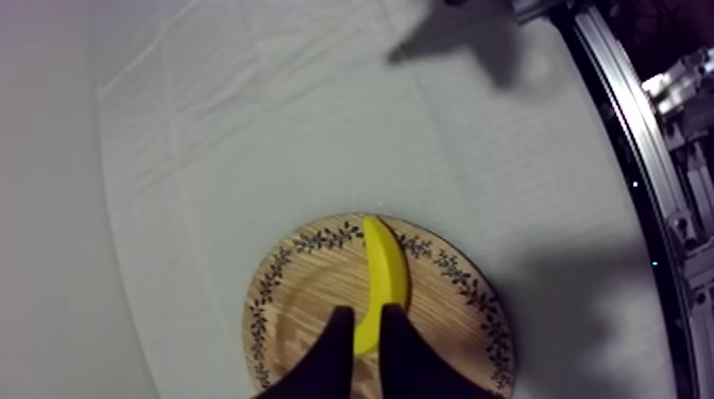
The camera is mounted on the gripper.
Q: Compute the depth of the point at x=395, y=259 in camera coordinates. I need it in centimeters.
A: 37.9 cm.
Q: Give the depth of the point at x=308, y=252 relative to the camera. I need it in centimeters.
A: 43.3 cm.
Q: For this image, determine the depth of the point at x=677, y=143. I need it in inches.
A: 11.1 in.
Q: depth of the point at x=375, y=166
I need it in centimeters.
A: 40.4 cm.
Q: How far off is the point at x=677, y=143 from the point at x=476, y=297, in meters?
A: 0.237 m.
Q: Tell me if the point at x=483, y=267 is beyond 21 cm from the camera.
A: Yes.
